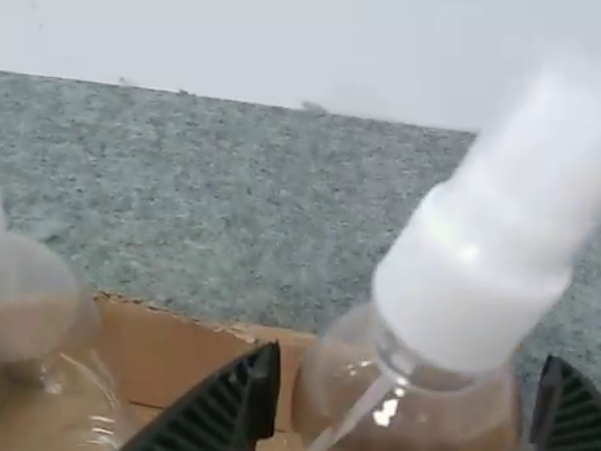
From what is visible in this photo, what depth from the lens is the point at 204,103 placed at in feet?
1.42

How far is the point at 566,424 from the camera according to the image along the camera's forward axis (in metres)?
0.09

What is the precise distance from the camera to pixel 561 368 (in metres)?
0.11

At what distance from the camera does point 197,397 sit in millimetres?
100

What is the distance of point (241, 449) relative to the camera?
0.312ft

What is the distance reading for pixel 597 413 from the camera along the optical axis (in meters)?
0.09

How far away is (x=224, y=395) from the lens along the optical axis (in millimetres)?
103

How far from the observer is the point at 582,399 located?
9.9 cm

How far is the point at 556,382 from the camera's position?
0.11m
